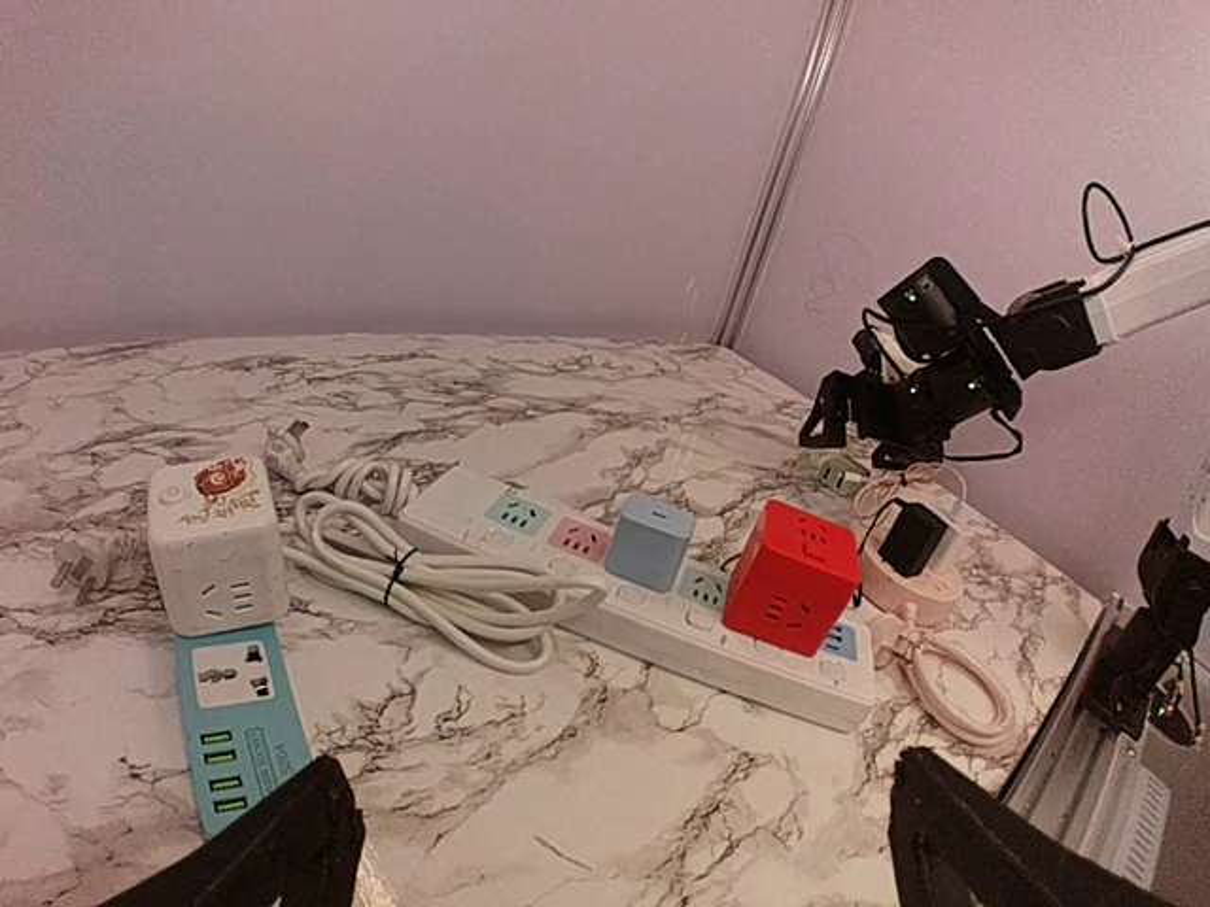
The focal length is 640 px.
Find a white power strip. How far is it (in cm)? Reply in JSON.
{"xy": [467, 514], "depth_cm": 37.8}
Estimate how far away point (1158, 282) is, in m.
0.35
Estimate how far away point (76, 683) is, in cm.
21.3
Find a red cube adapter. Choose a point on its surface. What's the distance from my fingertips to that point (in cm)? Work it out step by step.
Where the fingertips would meet: at (622, 798), depth: about 9.3 cm
Red cube adapter: at (796, 581), depth: about 32.8 cm
Ahead = object depth - fingertip depth = 32.8 - 9.3 = 23.5 cm
Right of the fingertips: about 9.5 cm
Down from the fingertips: about 0.8 cm
Total distance = sqrt(ahead^2 + right^2 + down^2) = sqrt(23.5^2 + 9.5^2 + 0.8^2) = 25.4 cm
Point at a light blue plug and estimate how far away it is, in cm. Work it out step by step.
Location: (653, 533)
Edge pixels: (638, 584), (663, 502)
Apparent size = sqrt((663 - 638)^2 + (584 - 502)^2) = 86 px
Actual size: about 4.9 cm
Depth = focal length * actual size / apparent size = 640 * 4.9 / 86 = 36.5 cm
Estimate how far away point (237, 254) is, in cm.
55.3
